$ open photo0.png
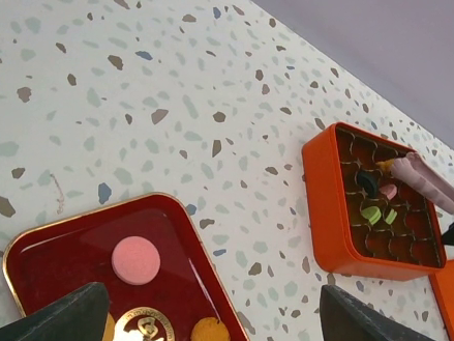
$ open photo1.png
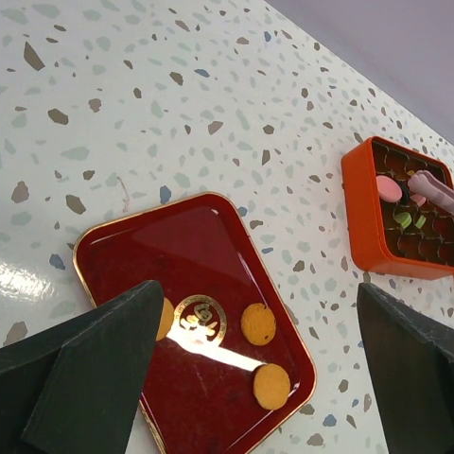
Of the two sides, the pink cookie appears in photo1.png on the right.
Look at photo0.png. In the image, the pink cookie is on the left.
